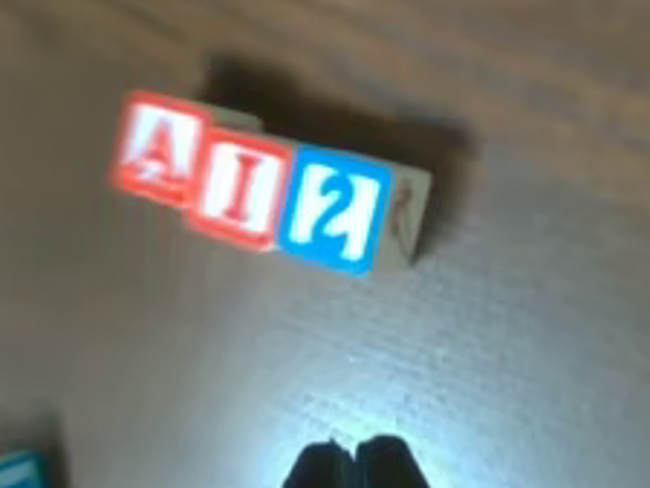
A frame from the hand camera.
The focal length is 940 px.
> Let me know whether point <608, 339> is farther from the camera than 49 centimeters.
no
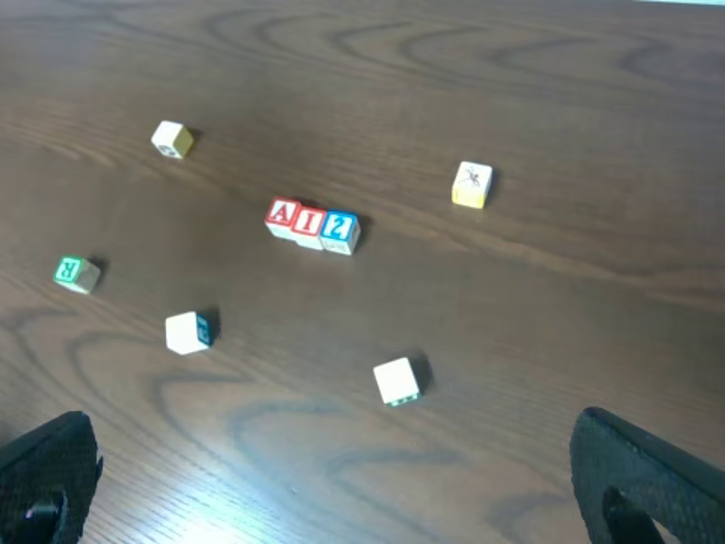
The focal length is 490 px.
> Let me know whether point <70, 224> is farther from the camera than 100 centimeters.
no
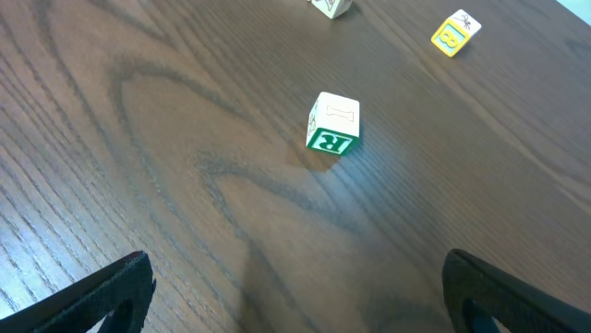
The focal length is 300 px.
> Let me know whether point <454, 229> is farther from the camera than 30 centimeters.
no
